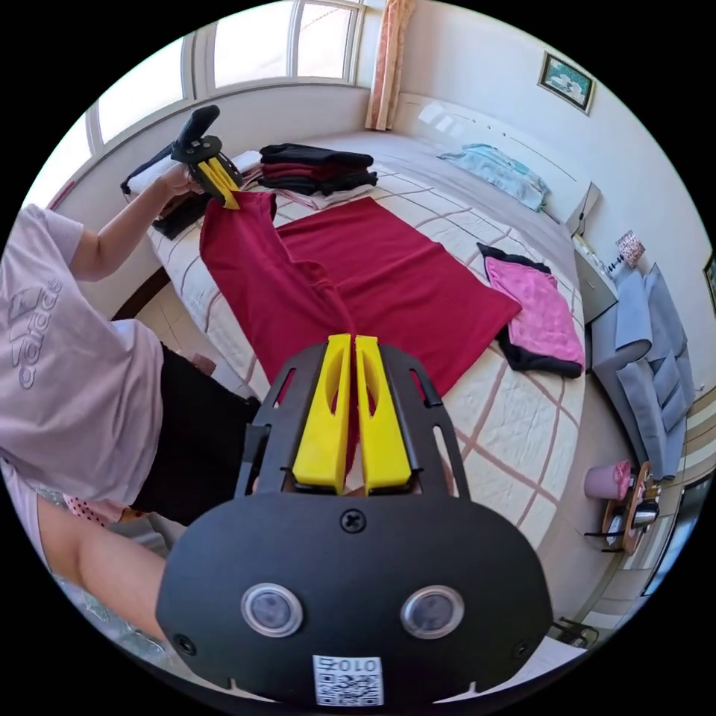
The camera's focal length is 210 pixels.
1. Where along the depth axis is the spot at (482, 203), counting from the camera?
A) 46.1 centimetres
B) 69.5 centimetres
B
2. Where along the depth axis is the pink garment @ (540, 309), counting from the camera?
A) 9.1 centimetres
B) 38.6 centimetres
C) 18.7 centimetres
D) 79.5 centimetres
B
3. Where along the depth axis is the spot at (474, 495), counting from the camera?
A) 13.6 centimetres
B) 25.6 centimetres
B
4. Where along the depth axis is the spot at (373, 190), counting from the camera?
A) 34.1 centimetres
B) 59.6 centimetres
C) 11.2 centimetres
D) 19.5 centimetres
B
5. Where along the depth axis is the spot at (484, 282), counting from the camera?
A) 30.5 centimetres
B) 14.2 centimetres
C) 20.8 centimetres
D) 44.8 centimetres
D
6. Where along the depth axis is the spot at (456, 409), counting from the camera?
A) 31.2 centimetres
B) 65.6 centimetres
A
